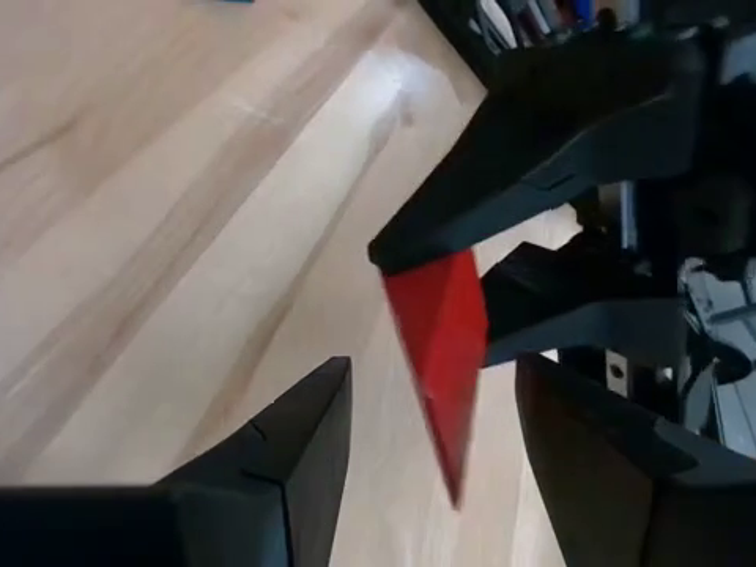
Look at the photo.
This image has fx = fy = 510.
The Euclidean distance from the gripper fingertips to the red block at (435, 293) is 0.7 in.
